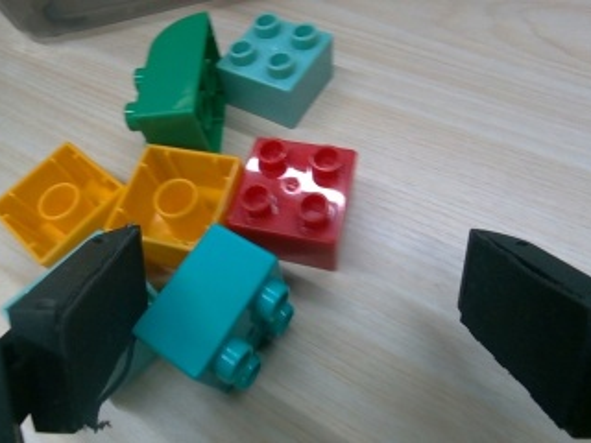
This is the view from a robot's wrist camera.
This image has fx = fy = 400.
camera-to-spot at x=296, y=288 distance	12.1 centimeters
camera-to-pale teal brick at x=277, y=54 distance	13.7 centimeters
camera-to-spot at x=527, y=294 distance	7.3 centimeters
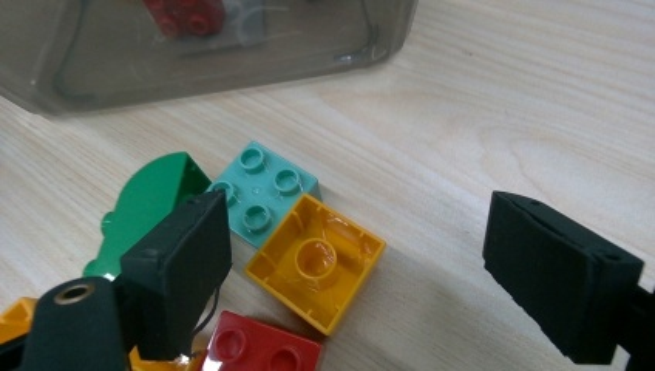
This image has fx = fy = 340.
camera-to-red brick at x=258, y=348 distance	9.3 centimeters
camera-to-spot at x=576, y=353 distance	6.3 centimeters
camera-to-teal brick at x=264, y=190 distance	11.6 centimeters
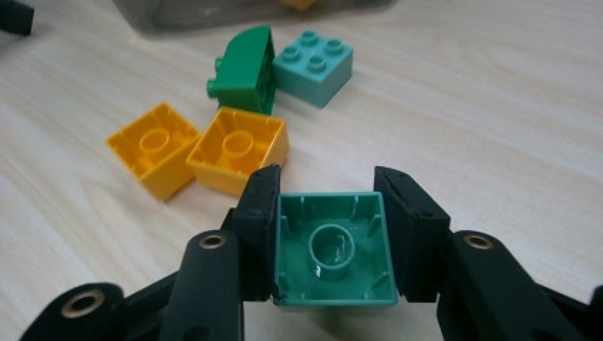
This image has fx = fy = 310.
camera-to-light teal brick at x=312, y=64 distance	15.1 centimeters
camera-to-spot at x=29, y=237 distance	13.5 centimeters
camera-to-dark green brick at x=245, y=67 distance	14.1 centimeters
